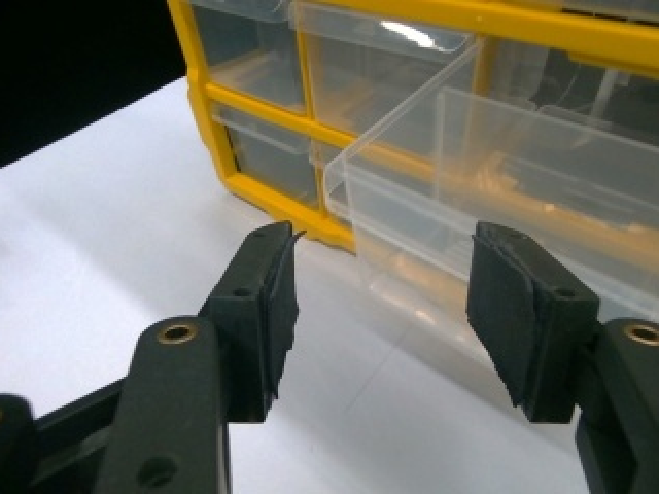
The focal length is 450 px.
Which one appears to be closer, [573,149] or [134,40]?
[573,149]

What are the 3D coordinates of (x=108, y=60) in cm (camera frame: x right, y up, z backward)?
(-41.0, 34.6, -84.2)

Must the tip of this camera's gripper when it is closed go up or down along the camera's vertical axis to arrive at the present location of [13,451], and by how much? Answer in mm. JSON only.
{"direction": "down", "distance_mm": 18}

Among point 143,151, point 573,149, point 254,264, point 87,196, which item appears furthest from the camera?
point 143,151

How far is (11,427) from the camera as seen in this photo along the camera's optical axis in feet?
0.19

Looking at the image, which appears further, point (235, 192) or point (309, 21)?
point (235, 192)

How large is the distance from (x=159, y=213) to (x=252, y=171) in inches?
4.20

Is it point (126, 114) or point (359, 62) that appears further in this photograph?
point (126, 114)

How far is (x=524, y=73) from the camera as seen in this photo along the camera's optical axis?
0.22 meters

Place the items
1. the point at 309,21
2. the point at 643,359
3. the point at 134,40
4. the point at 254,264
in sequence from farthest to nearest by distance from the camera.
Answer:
1. the point at 134,40
2. the point at 309,21
3. the point at 254,264
4. the point at 643,359

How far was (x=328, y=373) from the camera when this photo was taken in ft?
1.03

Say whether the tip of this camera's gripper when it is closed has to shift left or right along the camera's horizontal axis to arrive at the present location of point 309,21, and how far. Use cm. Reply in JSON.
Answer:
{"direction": "left", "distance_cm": 2.5}

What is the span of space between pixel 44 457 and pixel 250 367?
0.03 m

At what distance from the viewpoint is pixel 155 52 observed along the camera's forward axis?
35.15 inches

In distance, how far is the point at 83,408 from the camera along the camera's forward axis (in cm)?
6.8

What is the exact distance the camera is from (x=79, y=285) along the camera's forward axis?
1.304 ft

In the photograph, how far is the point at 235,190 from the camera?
45.1 centimetres

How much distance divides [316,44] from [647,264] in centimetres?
22.0

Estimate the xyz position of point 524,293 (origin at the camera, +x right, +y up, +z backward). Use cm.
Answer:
(3.6, -0.8, -8.1)

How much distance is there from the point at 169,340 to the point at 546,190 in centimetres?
17.3

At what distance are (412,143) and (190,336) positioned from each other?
0.15 metres

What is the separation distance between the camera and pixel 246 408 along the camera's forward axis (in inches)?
3.21

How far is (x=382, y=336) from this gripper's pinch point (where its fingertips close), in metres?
0.23

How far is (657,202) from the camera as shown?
0.16 m

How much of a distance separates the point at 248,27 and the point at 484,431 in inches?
12.37

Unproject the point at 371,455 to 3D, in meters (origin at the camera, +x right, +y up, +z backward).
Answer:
(0.026, -0.128, -0.273)

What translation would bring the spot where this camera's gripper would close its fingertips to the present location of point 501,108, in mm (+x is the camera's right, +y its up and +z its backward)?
(57, 63, -68)
